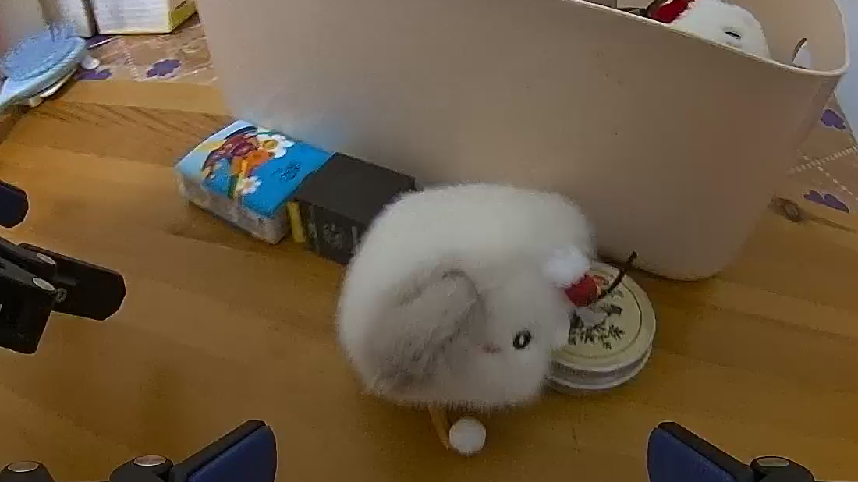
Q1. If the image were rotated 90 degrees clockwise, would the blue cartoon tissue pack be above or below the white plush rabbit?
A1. Above

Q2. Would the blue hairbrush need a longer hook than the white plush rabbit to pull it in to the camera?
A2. Yes

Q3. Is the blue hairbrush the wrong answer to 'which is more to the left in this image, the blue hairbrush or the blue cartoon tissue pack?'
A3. No

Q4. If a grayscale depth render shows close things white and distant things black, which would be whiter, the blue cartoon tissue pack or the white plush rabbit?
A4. The white plush rabbit

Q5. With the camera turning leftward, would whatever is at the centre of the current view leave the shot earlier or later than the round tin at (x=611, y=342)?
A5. Later

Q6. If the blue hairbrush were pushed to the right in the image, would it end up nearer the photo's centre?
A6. Yes

